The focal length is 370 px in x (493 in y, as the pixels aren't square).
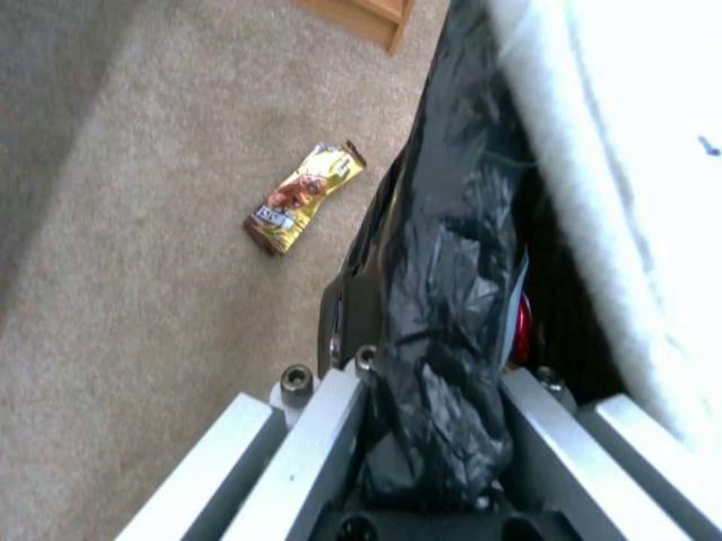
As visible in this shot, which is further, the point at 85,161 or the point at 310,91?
the point at 310,91

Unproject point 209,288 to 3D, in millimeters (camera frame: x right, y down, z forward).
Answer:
(-199, 20, 490)

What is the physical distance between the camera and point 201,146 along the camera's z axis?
545mm

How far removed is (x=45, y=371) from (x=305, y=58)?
519 millimetres

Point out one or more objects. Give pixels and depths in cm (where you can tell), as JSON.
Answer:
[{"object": "black bag", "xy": [444, 300]}, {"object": "gold-brown snack packet", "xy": [304, 199], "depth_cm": 56.0}]

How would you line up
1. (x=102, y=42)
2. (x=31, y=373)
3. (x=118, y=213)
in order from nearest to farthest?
(x=31, y=373) < (x=118, y=213) < (x=102, y=42)

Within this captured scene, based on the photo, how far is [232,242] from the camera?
1.706ft

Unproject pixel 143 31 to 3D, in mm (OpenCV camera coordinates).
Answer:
(-333, -275, 564)

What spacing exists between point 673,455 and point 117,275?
0.529 metres

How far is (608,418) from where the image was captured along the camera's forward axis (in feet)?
0.251

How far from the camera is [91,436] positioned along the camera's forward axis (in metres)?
0.401

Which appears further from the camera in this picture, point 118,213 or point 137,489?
point 118,213

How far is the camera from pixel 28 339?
1.334 feet

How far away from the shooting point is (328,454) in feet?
0.228

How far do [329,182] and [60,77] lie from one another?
1.258ft

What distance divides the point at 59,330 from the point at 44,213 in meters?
0.117

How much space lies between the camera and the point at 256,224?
52.9cm

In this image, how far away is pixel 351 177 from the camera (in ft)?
1.925
